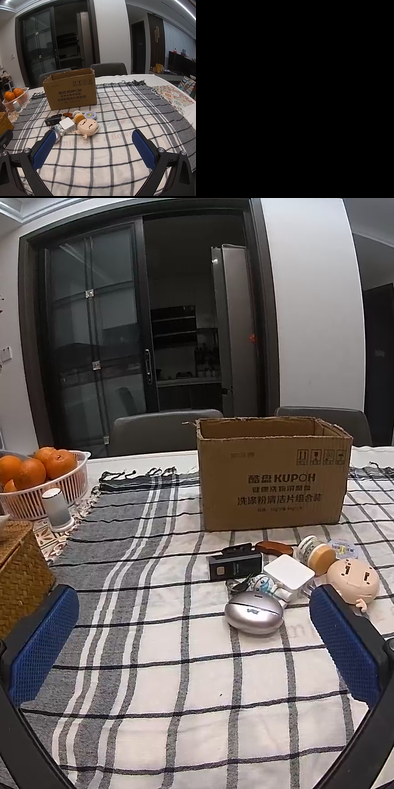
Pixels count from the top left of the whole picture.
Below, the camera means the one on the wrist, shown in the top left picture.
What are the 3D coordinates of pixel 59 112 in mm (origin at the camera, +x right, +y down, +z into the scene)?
(-184, 68, 411)

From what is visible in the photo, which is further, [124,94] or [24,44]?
[24,44]

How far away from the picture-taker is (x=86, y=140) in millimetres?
273

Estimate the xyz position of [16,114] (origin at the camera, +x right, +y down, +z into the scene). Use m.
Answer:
(-0.519, 0.096, 0.414)

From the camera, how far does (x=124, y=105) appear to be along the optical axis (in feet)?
1.39

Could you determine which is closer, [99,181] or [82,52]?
[99,181]

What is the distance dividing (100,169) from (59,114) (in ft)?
0.94

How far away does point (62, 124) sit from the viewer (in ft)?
1.03

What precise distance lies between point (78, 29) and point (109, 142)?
1.90 metres

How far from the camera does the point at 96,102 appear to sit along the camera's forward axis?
443mm

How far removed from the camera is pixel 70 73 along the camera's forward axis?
1.603 feet

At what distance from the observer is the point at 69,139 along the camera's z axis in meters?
0.28

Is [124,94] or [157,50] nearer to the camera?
[124,94]

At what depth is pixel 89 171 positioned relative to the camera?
0.18 metres

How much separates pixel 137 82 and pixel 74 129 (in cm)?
54.8

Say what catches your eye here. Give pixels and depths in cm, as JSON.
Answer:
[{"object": "round tin", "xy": [91, 115], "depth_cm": 35.5}, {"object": "checked cloth", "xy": [122, 120], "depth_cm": 34.2}]

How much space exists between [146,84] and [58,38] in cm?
238.7

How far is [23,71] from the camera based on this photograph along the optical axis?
1382mm
